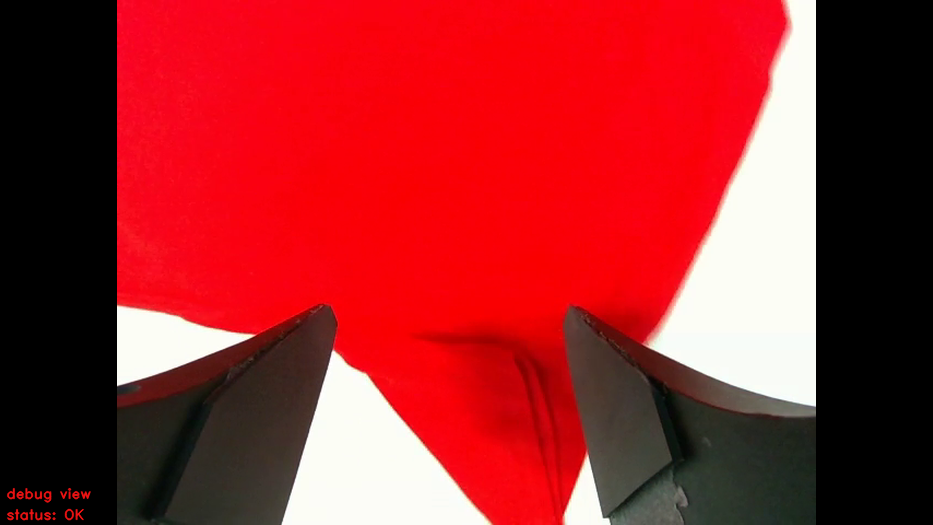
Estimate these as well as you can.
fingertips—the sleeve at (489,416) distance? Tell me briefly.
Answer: It measures 133 mm.
